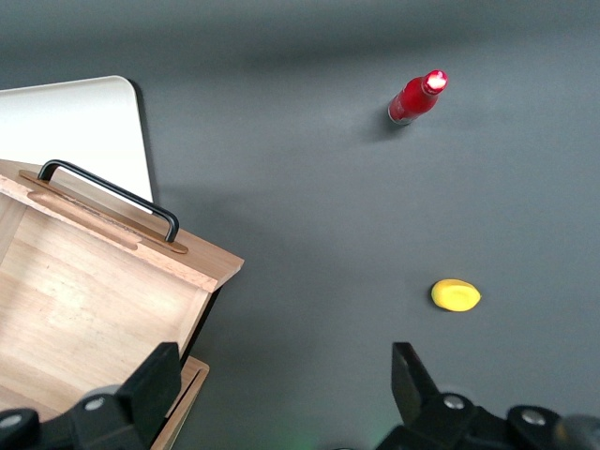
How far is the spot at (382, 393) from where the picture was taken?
About 70.5 cm.
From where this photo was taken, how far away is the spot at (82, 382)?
About 48.8 cm.
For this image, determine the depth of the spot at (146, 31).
About 64.8 cm.
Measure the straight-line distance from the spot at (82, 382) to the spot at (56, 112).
About 48.5 cm.
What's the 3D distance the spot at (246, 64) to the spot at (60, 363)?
About 55.5 cm.
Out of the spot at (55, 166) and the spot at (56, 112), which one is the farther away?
The spot at (56, 112).
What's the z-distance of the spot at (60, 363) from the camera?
About 48.6 cm.
